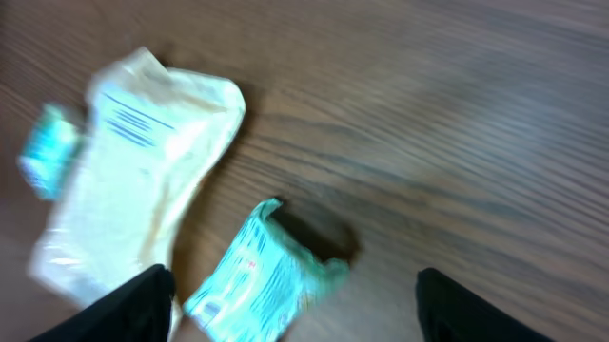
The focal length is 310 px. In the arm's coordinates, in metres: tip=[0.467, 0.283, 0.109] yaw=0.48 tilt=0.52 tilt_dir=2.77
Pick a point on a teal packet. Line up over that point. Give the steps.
Teal packet: pixel (269, 280)
Going straight down, the gripper lands at: (363, 218)
Offset right in the image: about -0.053 m
Offset up in the image: about -0.039 m
Image right, in the arm's axes = (cos(yaw), sin(yaw)) = (cos(0.48), sin(0.48)) = (0.887, 0.462)
Image up, in the arm's axes = (-sin(yaw), cos(yaw)) = (-0.462, 0.887)
Move = offset right * image right + offset up * image up = -0.053 * (0.887, 0.462) + (-0.039) * (-0.462, 0.887) = (-0.029, -0.059) m
Target = tip + move = (0.467, 0.283) + (-0.029, -0.059) = (0.438, 0.224) m
Distance to move = sqrt((-0.029)^2 + (-0.059)^2) = 0.066 m
Lined up to begin with (within 0.02 m)? 0.066 >= 0.02, so no
